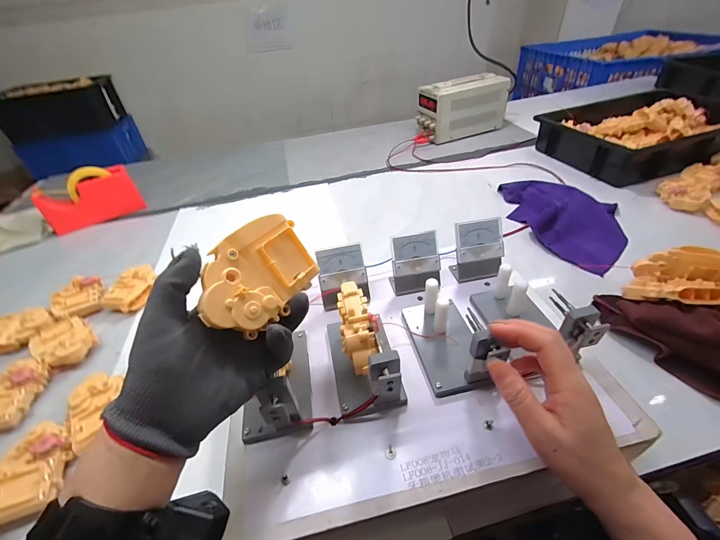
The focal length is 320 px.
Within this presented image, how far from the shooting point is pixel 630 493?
22.6cm

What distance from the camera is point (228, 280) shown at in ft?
0.764

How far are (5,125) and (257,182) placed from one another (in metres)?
1.579

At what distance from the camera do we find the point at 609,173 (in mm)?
771

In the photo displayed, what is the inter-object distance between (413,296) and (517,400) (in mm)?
209

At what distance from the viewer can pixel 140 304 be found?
1.821ft

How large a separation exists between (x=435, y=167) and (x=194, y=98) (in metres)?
2.003

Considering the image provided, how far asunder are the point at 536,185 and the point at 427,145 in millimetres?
398

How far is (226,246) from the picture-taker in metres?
0.240

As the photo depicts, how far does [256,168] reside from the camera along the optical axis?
1010 millimetres

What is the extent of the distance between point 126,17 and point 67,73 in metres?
0.480

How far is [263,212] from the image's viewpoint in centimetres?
79.9

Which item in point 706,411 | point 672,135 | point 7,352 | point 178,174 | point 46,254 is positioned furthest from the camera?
point 178,174

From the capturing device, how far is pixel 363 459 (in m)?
0.297

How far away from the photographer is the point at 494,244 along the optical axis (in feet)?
1.478

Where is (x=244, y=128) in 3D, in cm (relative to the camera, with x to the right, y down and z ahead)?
(-83.2, -101.9, 233.0)

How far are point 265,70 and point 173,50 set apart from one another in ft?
1.808

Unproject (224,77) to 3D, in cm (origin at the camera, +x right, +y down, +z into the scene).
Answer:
(-90.5, -128.4, 214.9)

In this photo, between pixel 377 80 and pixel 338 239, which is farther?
pixel 377 80

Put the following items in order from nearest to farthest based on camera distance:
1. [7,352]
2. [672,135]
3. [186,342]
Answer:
[186,342] → [7,352] → [672,135]

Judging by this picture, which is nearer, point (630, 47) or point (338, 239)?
point (338, 239)

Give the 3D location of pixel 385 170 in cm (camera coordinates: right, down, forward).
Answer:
(7.3, -28.8, 93.3)

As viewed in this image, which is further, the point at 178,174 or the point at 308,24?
the point at 308,24
